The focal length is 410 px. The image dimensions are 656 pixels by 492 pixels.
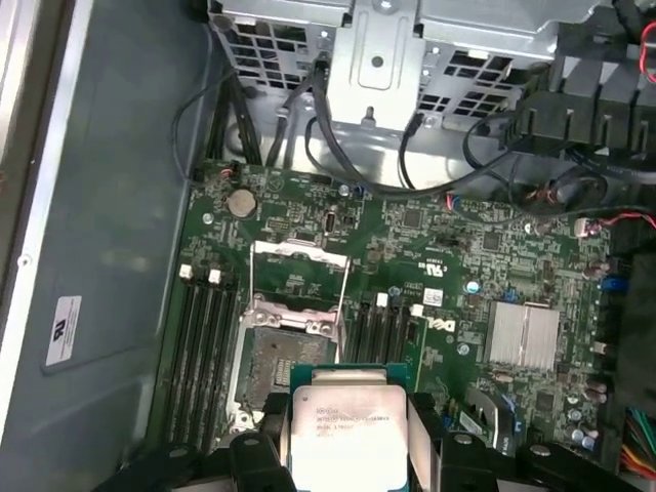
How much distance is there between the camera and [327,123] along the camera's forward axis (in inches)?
9.05

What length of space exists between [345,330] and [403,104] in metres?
0.155

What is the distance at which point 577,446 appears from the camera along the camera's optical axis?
27.9cm

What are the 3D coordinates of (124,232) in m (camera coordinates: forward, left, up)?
(0.221, 0.110, 0.010)

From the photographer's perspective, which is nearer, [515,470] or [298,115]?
[515,470]

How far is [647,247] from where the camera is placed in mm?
257

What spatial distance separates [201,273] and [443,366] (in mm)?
180

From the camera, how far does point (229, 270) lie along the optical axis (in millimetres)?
291

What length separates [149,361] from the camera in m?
0.277

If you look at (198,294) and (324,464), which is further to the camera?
(198,294)

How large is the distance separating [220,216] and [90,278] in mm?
113

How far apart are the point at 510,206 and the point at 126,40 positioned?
259 mm

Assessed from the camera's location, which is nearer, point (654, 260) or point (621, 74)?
point (621, 74)

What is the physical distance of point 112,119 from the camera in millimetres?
193

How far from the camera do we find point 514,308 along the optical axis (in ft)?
0.911

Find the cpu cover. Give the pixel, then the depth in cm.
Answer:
(318, 253), 24.6 cm

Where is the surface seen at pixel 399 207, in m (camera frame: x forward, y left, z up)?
(0.294, -0.053, 0.031)

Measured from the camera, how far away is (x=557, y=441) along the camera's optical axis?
0.921 feet
